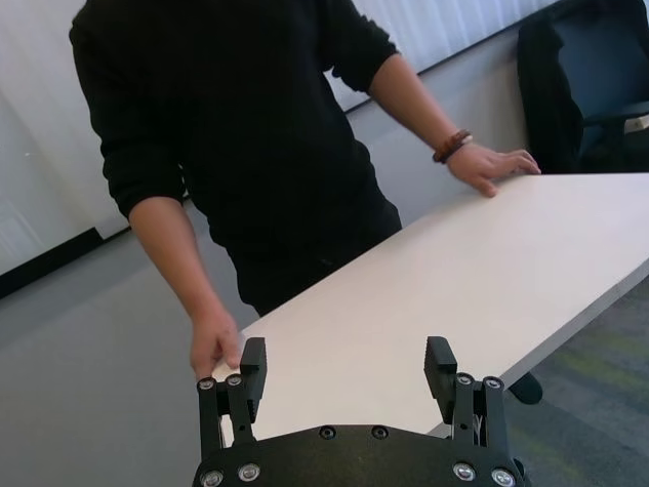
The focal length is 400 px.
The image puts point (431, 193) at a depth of one hundred sixty-six centimetres.
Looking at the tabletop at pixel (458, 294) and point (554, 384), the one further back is point (554, 384).
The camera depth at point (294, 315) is seventy-one centimetres.
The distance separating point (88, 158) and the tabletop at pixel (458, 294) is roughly one hundred fifteen centimetres.
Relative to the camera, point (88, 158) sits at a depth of one hundred twenty centimetres.
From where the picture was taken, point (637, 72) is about one hundred seventy-seven centimetres away.
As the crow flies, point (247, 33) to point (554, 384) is one hundred forty-four centimetres.
